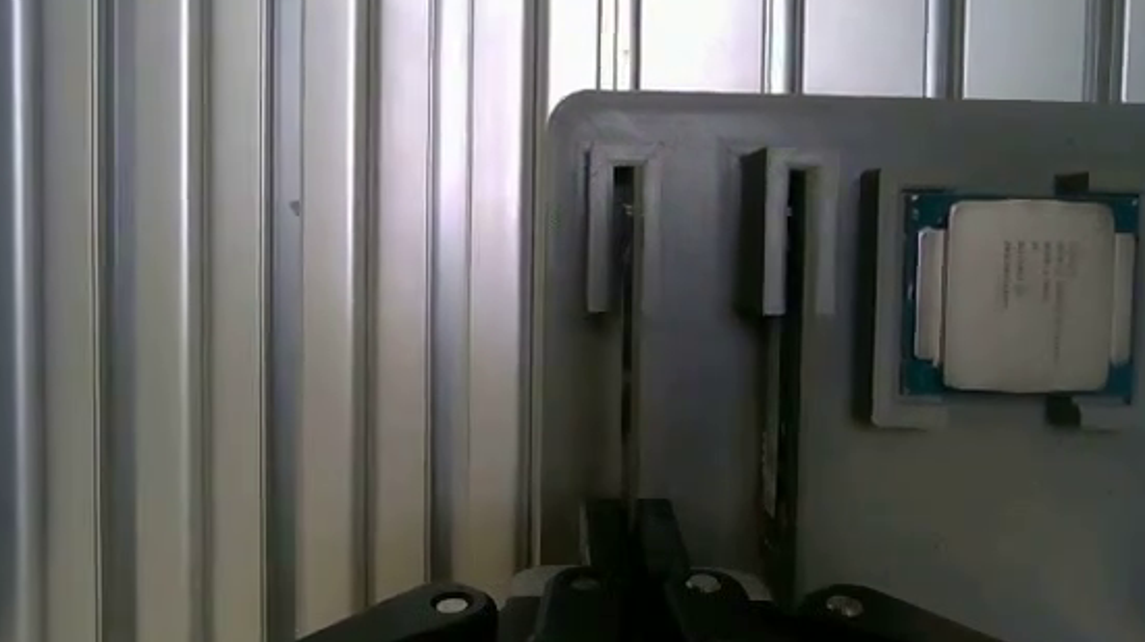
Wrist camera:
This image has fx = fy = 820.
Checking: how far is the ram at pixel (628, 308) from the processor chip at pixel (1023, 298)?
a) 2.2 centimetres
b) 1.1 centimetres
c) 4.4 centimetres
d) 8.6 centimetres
d
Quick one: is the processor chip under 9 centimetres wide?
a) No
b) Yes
b
